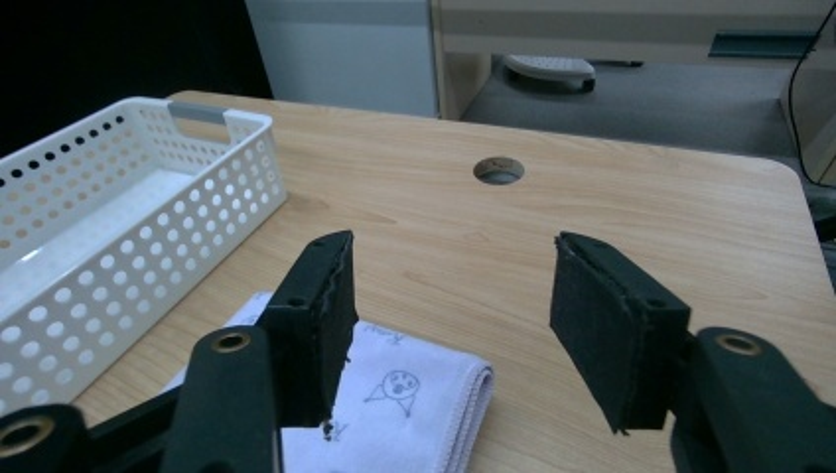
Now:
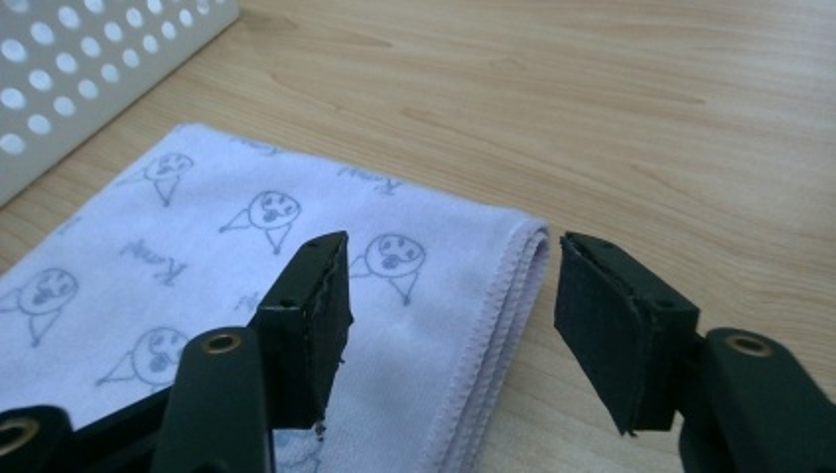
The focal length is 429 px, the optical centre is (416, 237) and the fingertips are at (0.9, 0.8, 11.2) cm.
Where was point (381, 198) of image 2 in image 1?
[391, 346]
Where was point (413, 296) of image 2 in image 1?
[411, 411]
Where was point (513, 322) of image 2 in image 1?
[470, 426]
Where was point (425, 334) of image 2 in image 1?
[419, 435]
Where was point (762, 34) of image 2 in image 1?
[653, 213]
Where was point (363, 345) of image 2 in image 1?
[383, 442]
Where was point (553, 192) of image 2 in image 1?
[505, 333]
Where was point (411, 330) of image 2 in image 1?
[411, 432]
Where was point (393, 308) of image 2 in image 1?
[400, 419]
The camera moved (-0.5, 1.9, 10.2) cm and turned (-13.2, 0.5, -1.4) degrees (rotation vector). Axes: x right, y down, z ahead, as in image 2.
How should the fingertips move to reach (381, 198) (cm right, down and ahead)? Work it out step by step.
In image 1: (391, 346)
Lens distortion: small
Corrected for the turn = (391, 346) rotated by (13.2, -0.5, 1.4) degrees = (387, 244)
Shift in y = 244 − 198 = 46 px
Pixels from centre = 244 − 237 = 7 px
Depth = (focal length × move down − pixels from centre × move ahead) ÷ shift = (429 × 1.9 − 7 × 10.2) ÷ 46 = (815.1 − 71.4) ÷ 46 = 743.7 ÷ 46 = 16.2 cm
Right of the camera = (x − centre x) × depth ÷ focal length = (381 − 416) × 16.2 ÷ 429 = -1.3 cm
Down from the camera = (y − centre y) × depth ÷ focal length = (198 − 237) × 16.2 ÷ 429 = -1.5 cm
From the fingertips = (right, down, depth) − fingertips = (-1.3, -1.5, 16.2) − (0.9, 0.8, 11.2) = (-2.2, -2.3, 5.0) cm
Is that point where the fingertips would close? no
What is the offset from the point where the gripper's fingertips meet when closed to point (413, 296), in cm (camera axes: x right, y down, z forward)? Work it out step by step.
In image 1: (411, 411)
Lens distortion: small
Corrected for the turn = (411, 411) rotated by (13.2, -0.5, 1.4) degrees = (405, 304)
Shift in x = 405 − 413 = -8 px, too small to triangulate
Depth by eye ≈ 13.0 cm
Right of the camera = (x − centre x) × depth ÷ focal length = (413 − 416) × 13.0 ÷ 429 = -0.1 cm
Down from the camera = (y − centre y) × depth ÷ focal length = (296 − 237) × 13.0 ÷ 429 = 1.8 cm
From the fingertips = (right, down, depth) − fingertips = (-0.1, 1.8, 13.0) − (0.9, 0.8, 11.2) = (-1.0, 1.0, 1.8) cm
Is that point where the fingertips would close? maybe
